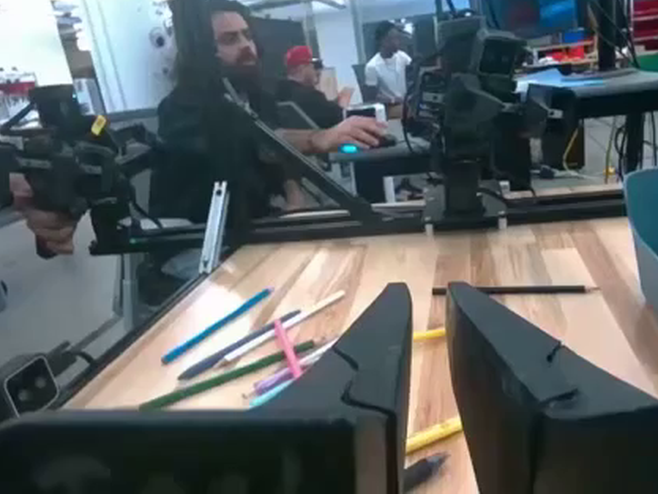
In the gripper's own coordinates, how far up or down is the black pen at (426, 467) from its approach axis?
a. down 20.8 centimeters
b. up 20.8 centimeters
a. down 20.8 centimeters
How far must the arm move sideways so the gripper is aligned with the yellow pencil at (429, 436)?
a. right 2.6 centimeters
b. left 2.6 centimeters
a. right 2.6 centimeters
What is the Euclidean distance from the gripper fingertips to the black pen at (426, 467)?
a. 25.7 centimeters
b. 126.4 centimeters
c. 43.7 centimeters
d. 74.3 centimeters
a. 25.7 centimeters
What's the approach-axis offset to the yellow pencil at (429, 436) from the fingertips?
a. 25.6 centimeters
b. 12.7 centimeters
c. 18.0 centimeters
c. 18.0 centimeters
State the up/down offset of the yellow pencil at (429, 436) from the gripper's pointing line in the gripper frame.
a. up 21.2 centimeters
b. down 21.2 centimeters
b. down 21.2 centimeters
